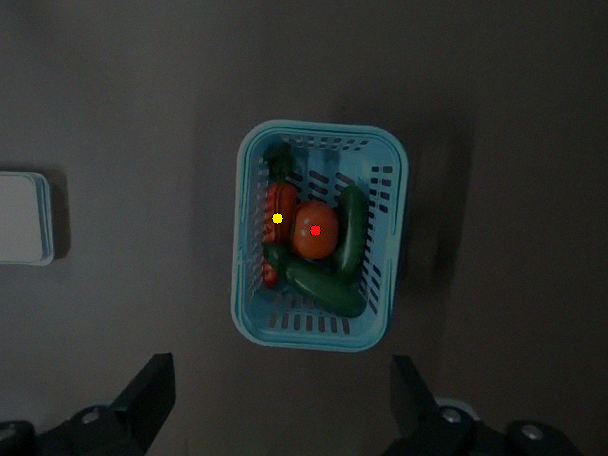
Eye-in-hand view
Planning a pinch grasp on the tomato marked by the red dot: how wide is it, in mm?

64 mm.

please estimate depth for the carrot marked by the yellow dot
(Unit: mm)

548 mm.

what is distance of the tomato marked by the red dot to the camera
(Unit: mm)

513 mm.

